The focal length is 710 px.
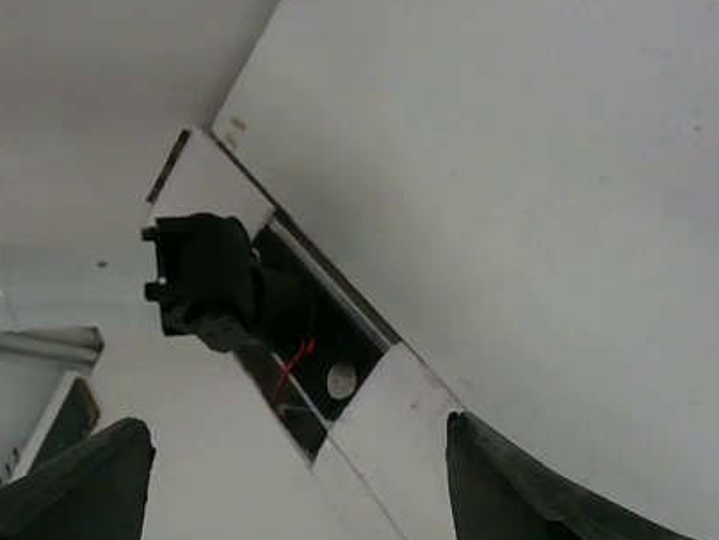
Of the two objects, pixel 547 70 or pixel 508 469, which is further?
pixel 547 70

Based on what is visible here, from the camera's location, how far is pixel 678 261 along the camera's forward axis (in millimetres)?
398

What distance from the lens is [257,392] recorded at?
61.5 cm

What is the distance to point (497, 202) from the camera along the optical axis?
49.3 centimetres

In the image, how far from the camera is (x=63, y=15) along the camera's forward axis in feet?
2.187

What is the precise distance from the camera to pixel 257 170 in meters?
0.702

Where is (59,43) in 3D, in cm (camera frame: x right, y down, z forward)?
(-28.8, -21.6, 67.9)

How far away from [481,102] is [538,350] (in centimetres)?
19.1

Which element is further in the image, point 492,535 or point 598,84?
point 598,84

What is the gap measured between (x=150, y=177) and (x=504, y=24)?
44.5 centimetres

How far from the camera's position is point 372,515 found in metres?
0.494

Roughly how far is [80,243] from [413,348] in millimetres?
480

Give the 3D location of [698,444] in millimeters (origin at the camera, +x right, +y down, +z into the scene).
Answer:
(175, 90, 364)

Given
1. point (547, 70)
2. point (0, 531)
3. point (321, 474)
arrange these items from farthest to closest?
1. point (321, 474)
2. point (547, 70)
3. point (0, 531)

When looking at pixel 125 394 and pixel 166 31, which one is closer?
pixel 166 31

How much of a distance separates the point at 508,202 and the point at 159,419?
42.8 cm

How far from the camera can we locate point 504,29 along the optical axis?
1.734 feet

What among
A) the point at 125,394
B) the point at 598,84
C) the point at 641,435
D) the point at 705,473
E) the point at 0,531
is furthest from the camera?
the point at 125,394

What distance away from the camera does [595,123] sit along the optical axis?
1.499ft

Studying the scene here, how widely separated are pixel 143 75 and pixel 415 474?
1.646ft

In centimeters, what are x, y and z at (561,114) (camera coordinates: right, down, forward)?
(13.1, -10.0, 47.5)

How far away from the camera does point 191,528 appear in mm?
636

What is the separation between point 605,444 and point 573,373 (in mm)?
46
